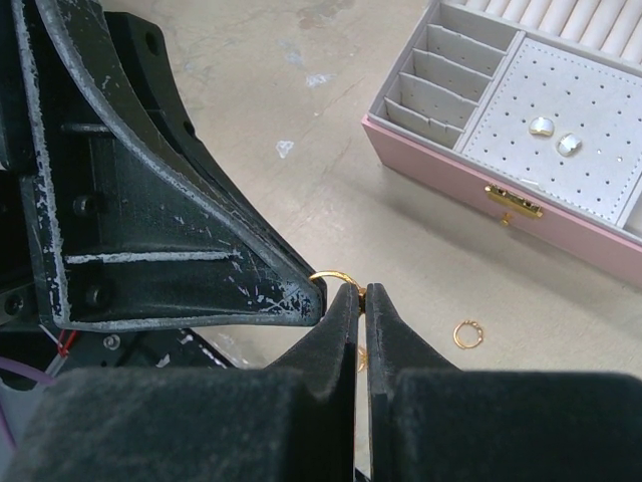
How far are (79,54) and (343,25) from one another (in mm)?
332

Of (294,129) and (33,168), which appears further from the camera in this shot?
(294,129)

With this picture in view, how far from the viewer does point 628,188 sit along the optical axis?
0.237 meters

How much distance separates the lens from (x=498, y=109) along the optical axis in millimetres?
272

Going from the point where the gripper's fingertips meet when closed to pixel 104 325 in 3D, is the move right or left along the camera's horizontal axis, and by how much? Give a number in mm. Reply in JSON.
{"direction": "left", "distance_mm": 82}

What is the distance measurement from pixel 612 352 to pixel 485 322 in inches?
3.55

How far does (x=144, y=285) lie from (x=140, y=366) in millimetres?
284

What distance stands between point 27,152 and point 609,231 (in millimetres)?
271

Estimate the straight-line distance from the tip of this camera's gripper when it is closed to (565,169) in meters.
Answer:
0.180

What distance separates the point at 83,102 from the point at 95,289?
5.8 centimetres

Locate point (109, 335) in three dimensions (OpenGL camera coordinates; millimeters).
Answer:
(-186, -84, -405)

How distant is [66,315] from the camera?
0.464 ft

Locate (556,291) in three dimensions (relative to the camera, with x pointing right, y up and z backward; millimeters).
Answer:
(175, -38, -306)

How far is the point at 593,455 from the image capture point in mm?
29

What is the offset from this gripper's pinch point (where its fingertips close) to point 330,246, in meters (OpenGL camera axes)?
(-0.005, 0.013, -0.221)

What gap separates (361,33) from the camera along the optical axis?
1.314ft

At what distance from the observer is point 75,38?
0.126 metres

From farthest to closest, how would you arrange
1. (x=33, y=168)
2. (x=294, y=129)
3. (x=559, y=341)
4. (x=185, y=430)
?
(x=294, y=129) > (x=559, y=341) > (x=33, y=168) > (x=185, y=430)

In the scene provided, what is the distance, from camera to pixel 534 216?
0.846ft

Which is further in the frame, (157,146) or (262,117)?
(262,117)

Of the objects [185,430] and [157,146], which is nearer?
[185,430]

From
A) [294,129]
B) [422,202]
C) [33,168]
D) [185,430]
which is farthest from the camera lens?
[294,129]

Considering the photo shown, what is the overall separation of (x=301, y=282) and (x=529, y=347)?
23.6cm

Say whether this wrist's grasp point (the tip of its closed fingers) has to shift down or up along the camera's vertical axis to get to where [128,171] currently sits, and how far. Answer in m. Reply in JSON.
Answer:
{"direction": "up", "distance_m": 0.039}

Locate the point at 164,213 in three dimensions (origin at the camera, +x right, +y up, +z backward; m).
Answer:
(-0.050, 0.009, -0.145)

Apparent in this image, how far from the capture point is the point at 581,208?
0.245m

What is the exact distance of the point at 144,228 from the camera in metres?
0.148
